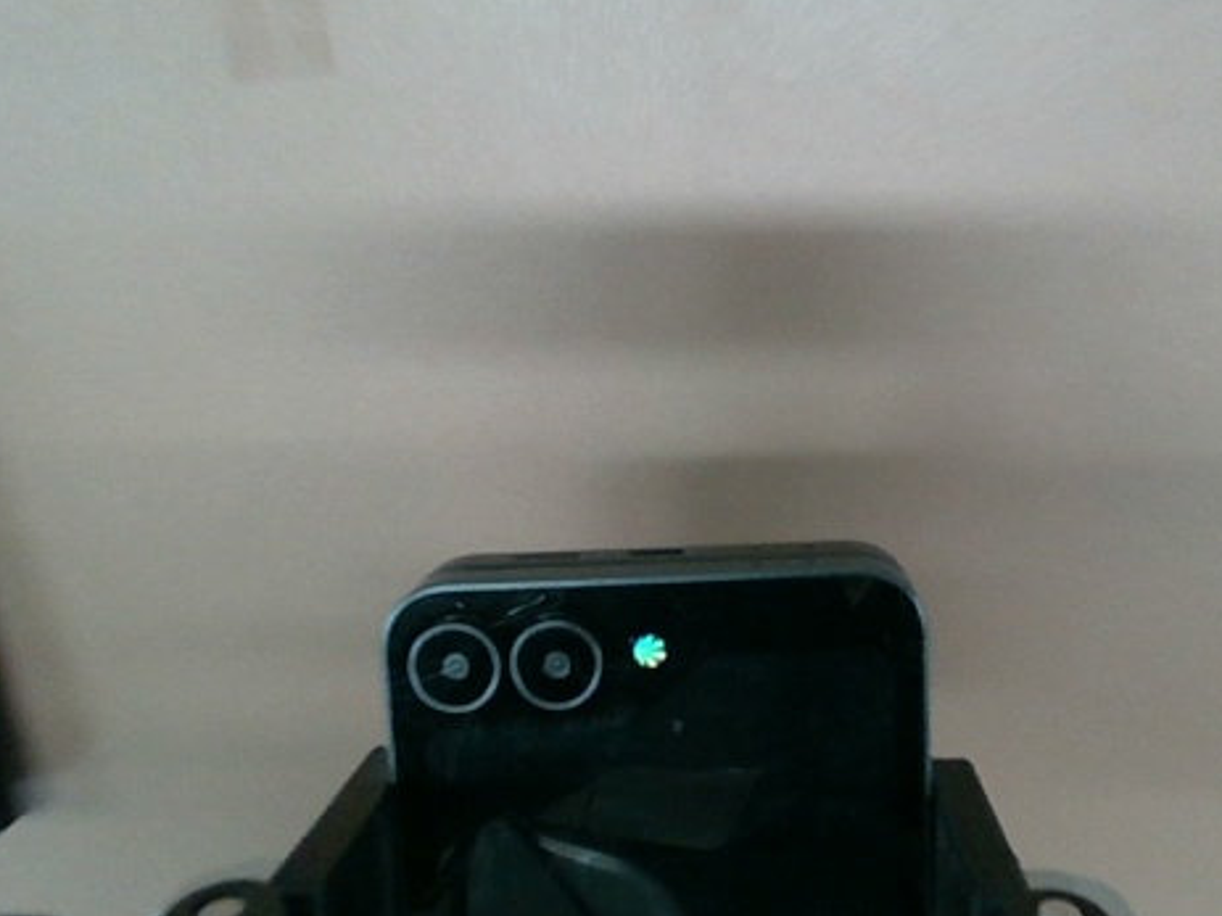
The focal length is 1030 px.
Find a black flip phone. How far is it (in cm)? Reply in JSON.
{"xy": [661, 748], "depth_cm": 13.3}
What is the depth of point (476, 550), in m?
0.258
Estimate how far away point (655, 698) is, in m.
0.133
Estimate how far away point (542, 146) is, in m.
0.231
